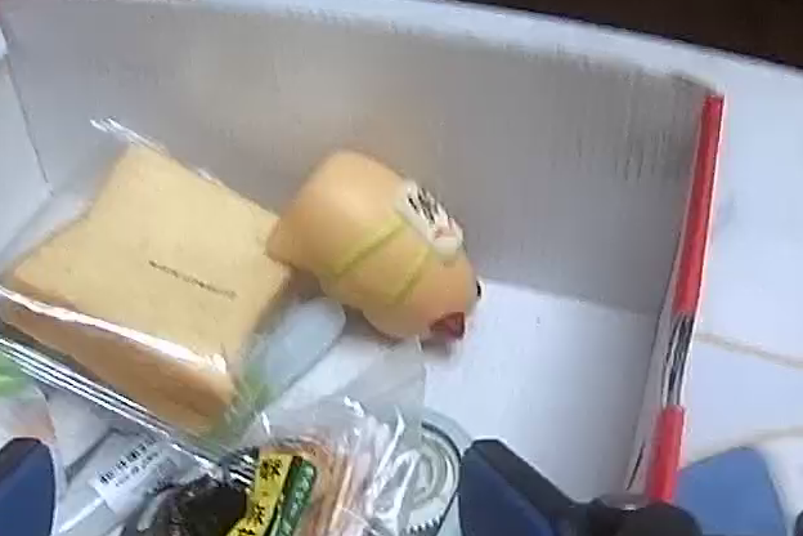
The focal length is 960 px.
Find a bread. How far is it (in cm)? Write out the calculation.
Position in the image: (155, 291)
Endpoints: (68, 225), (253, 337)
Span in the image = √((253 − 68)² + (337 − 225)²) = 216 px
True span ≈ 7.1 cm
Distance from the camera = focal length × true span ÷ span in the image = 960 × 7.1 ÷ 216 = 31.6 cm
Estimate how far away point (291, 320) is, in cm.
35.6
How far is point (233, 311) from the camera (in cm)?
30.8
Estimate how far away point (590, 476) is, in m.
0.305
